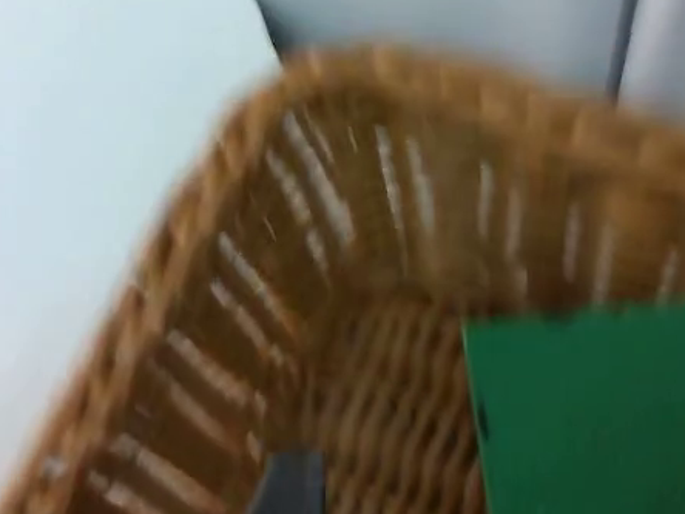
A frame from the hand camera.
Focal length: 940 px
The z-distance from the camera to the spot at (559, 96) is 21.0 centimeters.
The range from the camera to the spot at (483, 158) is 22.1 centimeters.
The spot at (202, 425) sits 22.0 centimeters from the camera.
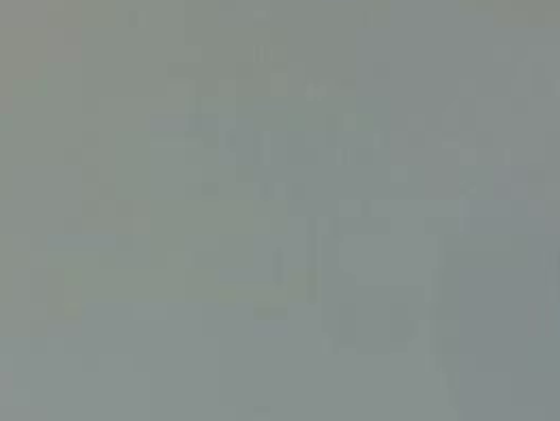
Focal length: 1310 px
The z-distance from the camera to the spot at (372, 39) is 64.2 centimeters.
The range from the camera to the spot at (340, 108) is 60.7 centimeters.
The spot at (125, 194) sits 56.5 centimeters from the camera.
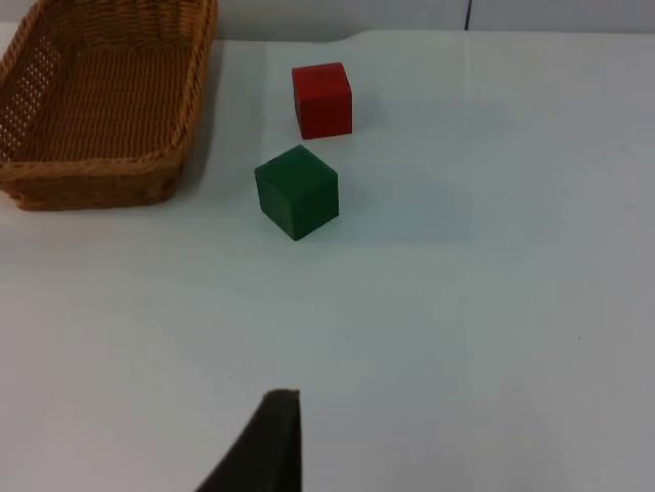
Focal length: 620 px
The z-distance from the camera to the spot at (562, 251) is 50.6 centimeters.
The range from the camera to the spot at (651, 177) is 55.8 centimeters.
The spot at (231, 404) sits 42.8 centimeters from the camera.
